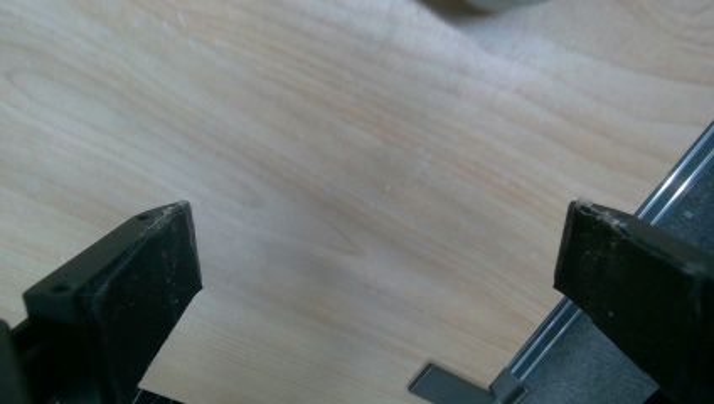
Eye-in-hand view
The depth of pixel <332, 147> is 15 cm.
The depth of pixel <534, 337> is 19 cm.
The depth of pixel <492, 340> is 18 cm.
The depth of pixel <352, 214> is 16 cm.
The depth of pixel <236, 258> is 16 cm.
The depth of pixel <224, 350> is 18 cm.
